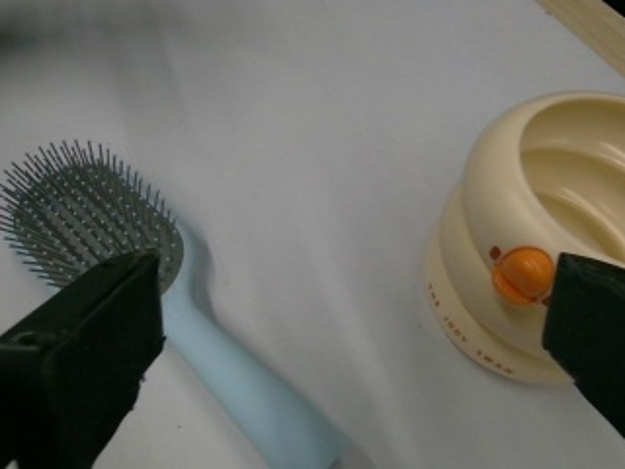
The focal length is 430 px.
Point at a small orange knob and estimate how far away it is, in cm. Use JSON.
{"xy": [524, 268], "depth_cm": 13.5}
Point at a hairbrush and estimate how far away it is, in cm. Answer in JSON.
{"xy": [79, 212], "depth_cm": 22.3}
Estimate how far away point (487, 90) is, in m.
0.310
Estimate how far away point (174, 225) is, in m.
0.225
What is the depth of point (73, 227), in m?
0.218
